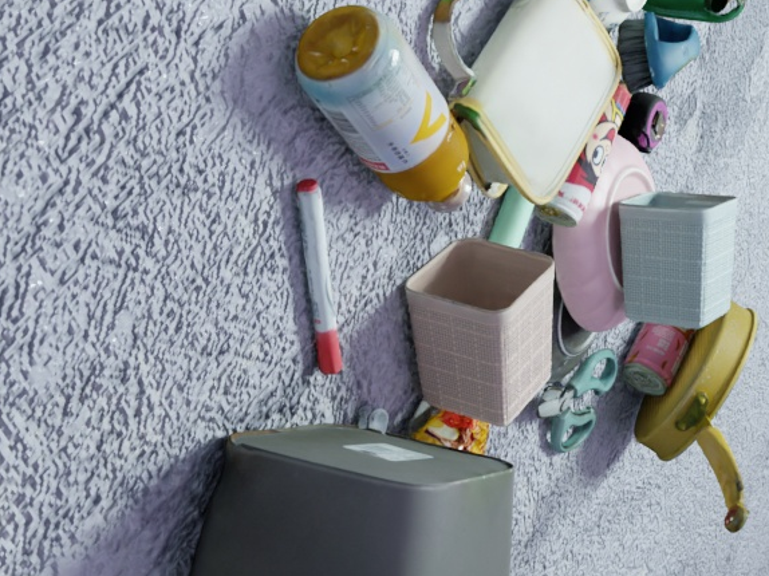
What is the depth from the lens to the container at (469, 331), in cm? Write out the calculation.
Edges: (479, 238), (479, 419)
Actual size across the view ≈ 14.0 cm
Size in pixels = 419 − 238 = 181 px
Focal length ≈ 1230 px
Distance = focal length × actual size / size in pixels = 1230 × 14.0 / 181 = 95.1 cm
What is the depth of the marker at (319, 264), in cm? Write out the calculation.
Edges: (305, 179), (331, 374)
Actual size across the view ≈ 12.9 cm
Size in pixels = √((331 − 305)² + (374 − 179)²) = 197 px
Distance = focal length × actual size / size in pixels = 1230 × 12.9 / 197 = 80.5 cm
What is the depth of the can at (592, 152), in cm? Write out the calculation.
Edges: (630, 92), (545, 221)
Actual size across the view ≈ 13.5 cm
Size in pixels = √((630 − 545)² + (221 − 92)²) = 154 px
Distance = focal length × actual size / size in pixels = 1230 × 13.5 / 154 = 107.8 cm
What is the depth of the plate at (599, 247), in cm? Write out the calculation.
Edges: (622, 137), (583, 329)
Actual size across the view ≈ 18.5 cm
Size in pixels = √((622 − 583)² + (329 − 137)²) = 196 px
Distance = focal length × actual size / size in pixels = 1230 × 18.5 / 196 = 116.1 cm
